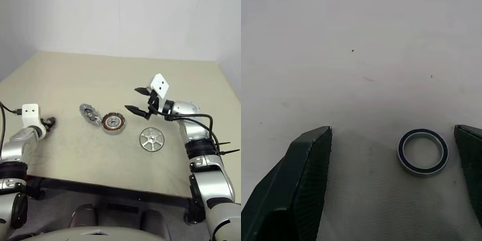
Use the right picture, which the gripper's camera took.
**what is distance of the point at (330, 112) to the camera
In centimeters, please. A rough figure will do. Reply in plain English.**
Looking through the camera, the point at (330, 112) is about 11 cm away.

**How far away does the point at (366, 159) sit from the point where this was shot? In centimeters, please. A rough figure will do. Reply in plain English.**
The depth of the point at (366, 159) is 10 cm.

**Estimate the true distance between the point at (427, 62) and the point at (330, 112). In centimeters, please. A rough figure will do. Reply in plain English.**
A straight line from the point at (427, 62) to the point at (330, 112) would be 5 cm long.

